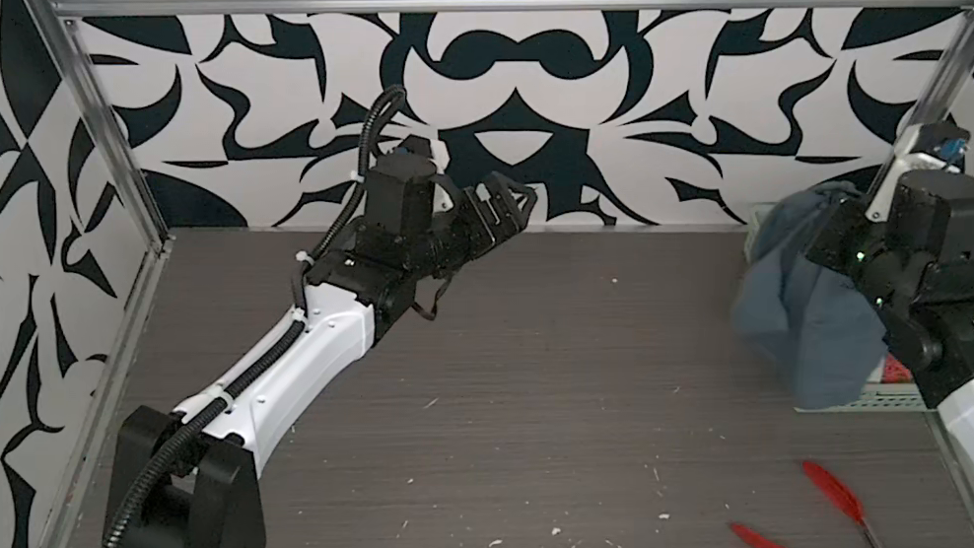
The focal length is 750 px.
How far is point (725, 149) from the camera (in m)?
1.18
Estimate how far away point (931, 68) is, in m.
1.06
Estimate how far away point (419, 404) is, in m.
1.02
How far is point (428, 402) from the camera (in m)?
1.02
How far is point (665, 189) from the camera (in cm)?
122.8
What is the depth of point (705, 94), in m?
1.10
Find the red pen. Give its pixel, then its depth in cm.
(839, 494), 92.7 cm
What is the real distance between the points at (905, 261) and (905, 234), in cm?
2.3
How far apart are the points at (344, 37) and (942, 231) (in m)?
0.78
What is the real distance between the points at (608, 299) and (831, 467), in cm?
39.2
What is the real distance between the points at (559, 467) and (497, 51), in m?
0.57
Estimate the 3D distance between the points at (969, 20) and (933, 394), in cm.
71.0
